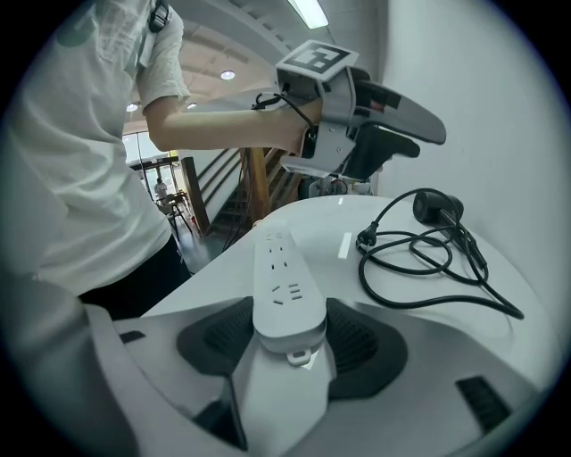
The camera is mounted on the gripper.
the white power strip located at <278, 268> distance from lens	12 centimeters
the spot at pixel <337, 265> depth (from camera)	19 centimeters
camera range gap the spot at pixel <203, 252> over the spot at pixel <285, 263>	178 centimeters
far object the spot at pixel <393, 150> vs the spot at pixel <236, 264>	the spot at pixel <236, 264>
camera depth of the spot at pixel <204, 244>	209 centimeters
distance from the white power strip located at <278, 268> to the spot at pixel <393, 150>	17 centimeters
